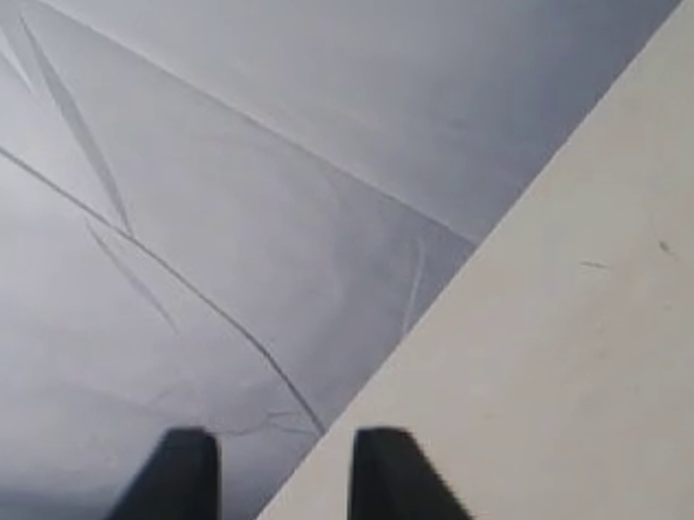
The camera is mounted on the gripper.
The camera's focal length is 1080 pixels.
Prompt: Tell me the distance from the viewpoint to point (400, 378).
Options: 140 inches | 29 inches | 64 inches | 13 inches
Response: 29 inches

Prompt: Estimate how far from the lens point (651, 446) is.
Options: 18 inches | 6 inches | 3 inches | 10 inches
Response: 18 inches

Prompt: What's the 3D distance point (400, 378) to point (613, 453)?
Options: 11 inches | 6 inches
Response: 11 inches

Prompt: What is the direct line distance between point (326, 459) and point (95, 328)?
Options: 29 inches | 6 inches | 17 inches | 11 inches
Response: 11 inches

